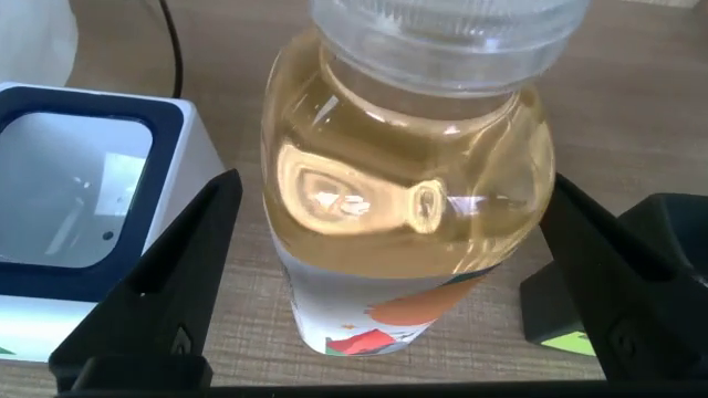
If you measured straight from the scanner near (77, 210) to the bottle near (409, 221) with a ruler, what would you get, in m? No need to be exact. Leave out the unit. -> 0.15
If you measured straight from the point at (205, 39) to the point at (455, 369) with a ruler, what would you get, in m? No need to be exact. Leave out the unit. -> 0.30
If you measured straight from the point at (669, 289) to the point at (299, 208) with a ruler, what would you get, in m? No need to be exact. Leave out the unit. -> 0.08
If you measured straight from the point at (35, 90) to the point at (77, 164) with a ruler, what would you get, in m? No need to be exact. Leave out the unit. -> 0.04
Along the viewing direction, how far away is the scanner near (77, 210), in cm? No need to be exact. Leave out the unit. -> 15
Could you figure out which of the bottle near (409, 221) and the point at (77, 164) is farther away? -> point at (77, 164)
